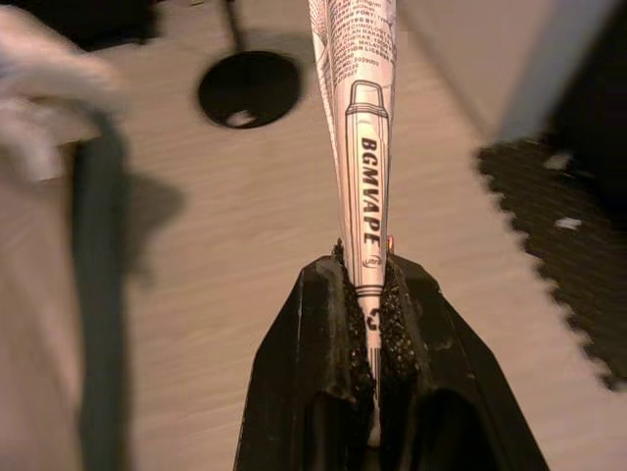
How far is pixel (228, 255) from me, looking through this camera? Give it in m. 0.907 m.
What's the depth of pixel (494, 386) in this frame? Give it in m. 0.061 m.
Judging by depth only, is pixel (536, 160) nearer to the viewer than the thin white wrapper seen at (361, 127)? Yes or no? No.
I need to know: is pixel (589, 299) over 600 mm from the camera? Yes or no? Yes.
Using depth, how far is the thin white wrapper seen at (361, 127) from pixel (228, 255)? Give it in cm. 84.7 cm.
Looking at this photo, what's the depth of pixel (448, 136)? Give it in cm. 100.5 cm.
